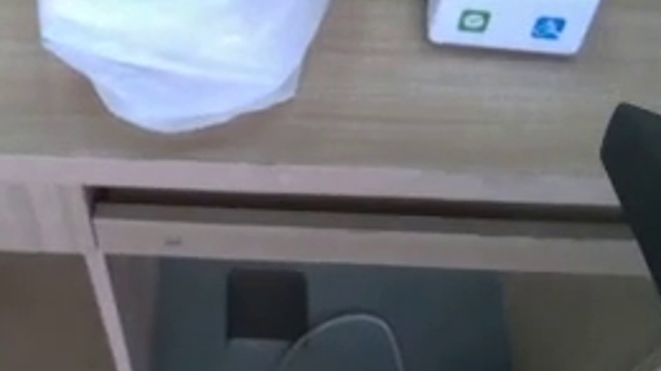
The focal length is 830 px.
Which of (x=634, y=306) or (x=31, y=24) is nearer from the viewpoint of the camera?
(x=31, y=24)

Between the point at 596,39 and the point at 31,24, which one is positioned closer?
the point at 31,24

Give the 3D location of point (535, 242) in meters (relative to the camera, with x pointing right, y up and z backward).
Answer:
(0.128, -0.038, -0.579)

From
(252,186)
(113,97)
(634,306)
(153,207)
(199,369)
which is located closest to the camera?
(113,97)

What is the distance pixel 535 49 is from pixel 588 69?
35 mm

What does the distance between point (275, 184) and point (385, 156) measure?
6.3 cm

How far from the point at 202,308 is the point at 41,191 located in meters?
0.676

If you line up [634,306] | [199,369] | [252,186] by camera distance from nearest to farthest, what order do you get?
[252,186] → [634,306] → [199,369]

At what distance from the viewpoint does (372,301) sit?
3.947 ft

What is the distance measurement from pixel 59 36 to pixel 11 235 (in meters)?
0.186

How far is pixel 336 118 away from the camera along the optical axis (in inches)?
19.69

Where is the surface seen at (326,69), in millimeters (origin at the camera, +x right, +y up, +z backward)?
(-5, 69, -519)

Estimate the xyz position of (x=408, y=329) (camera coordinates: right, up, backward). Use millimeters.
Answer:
(97, -197, -1188)

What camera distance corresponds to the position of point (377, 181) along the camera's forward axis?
0.493m

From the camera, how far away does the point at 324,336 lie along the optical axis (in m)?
1.163

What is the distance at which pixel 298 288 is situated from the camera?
1.197 m

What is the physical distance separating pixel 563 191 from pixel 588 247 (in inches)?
3.69

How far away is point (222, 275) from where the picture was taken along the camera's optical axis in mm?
1197

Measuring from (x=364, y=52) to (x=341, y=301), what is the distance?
0.708 metres

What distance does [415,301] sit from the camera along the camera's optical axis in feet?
3.979

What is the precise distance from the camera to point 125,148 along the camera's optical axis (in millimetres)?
467

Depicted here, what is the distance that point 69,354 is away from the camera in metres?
0.990

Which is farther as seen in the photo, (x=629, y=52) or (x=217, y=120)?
(x=629, y=52)
